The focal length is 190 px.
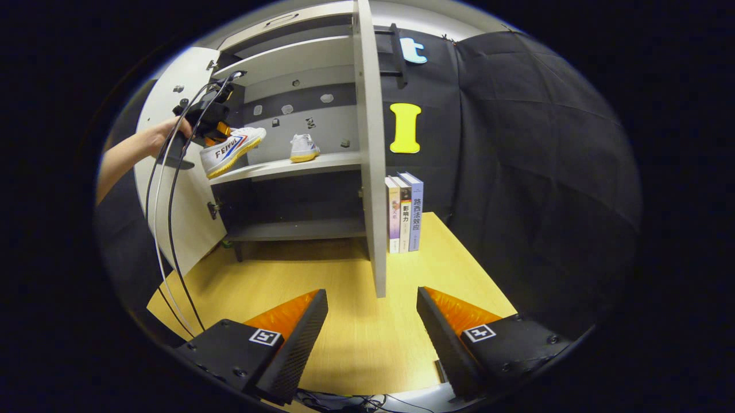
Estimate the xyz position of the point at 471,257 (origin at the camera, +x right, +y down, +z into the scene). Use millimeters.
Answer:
(335, 172, 512)

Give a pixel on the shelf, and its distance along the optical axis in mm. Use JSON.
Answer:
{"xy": [287, 167], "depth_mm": 407}

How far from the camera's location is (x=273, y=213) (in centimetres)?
63.1

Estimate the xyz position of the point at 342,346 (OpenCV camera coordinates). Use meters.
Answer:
(-0.052, 0.313, 0.271)

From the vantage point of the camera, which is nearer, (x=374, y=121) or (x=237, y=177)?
(x=374, y=121)

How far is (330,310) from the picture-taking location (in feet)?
1.216

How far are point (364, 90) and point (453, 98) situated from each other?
947 mm

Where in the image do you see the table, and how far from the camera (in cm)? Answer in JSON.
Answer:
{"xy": [356, 338], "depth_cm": 29.2}

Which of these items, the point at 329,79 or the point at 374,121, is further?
the point at 329,79

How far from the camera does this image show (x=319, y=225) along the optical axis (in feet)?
1.729

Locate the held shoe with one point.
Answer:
(232, 151)

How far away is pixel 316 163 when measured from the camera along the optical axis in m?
0.406

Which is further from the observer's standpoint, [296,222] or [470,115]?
[470,115]

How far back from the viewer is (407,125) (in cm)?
76.7

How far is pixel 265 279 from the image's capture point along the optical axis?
0.465 metres

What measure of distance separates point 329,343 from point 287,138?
0.766 m

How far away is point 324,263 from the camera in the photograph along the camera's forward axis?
0.545 meters

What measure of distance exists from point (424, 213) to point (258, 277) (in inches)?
29.39

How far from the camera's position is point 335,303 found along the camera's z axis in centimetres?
39.4

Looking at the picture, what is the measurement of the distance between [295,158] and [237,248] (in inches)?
16.77
